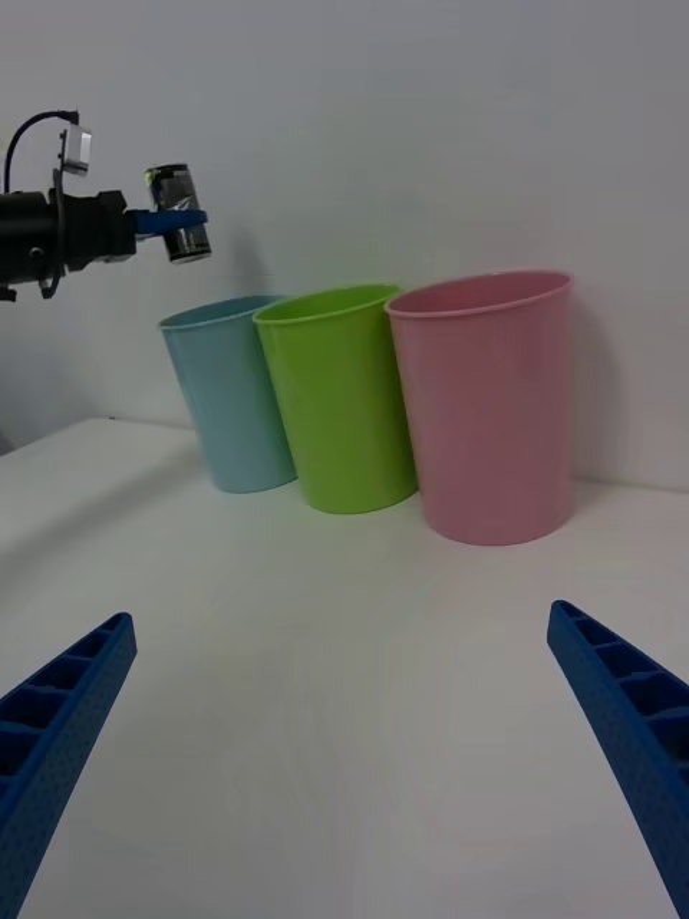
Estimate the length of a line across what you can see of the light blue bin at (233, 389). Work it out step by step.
True size ≈ 24.3 cm
Opposite edges: (220, 302), (236, 492)
Apparent size = √((236 − 220)² + (492 − 302)²) = 191 px
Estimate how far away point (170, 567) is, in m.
0.568
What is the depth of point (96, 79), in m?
0.712
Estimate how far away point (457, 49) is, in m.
0.453
